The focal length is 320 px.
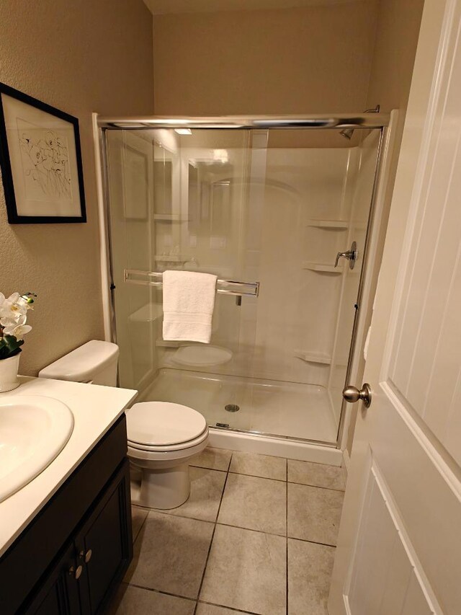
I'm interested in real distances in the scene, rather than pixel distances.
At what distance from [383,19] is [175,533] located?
116 inches

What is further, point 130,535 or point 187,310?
point 187,310

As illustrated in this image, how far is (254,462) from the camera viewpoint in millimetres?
1928

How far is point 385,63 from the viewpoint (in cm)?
173

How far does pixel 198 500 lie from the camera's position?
64.6 inches

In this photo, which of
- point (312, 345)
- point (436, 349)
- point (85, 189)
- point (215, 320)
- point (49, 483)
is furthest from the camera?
point (312, 345)

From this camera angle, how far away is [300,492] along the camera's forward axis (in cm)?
173

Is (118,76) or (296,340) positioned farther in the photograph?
(296,340)

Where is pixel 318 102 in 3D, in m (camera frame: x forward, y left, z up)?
(2.19, -0.60, 1.40)

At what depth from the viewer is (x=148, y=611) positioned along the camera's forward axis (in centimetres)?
117

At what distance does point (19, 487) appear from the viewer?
0.69 meters

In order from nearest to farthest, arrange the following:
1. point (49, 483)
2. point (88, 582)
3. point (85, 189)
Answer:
1. point (49, 483)
2. point (88, 582)
3. point (85, 189)

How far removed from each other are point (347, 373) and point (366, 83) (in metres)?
1.89

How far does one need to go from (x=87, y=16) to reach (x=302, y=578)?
8.74 feet

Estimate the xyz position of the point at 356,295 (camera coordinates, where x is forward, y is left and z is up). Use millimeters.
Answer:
(1872, -738, 72)

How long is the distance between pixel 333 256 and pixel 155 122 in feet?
5.07

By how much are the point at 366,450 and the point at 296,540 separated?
88cm

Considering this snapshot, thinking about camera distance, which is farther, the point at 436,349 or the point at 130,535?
the point at 130,535

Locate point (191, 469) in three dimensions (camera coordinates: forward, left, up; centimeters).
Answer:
(185, 22, -94)

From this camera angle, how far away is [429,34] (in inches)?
27.0

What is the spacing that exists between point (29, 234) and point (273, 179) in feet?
5.63

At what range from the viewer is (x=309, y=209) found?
2.43 m

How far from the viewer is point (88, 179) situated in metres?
1.64
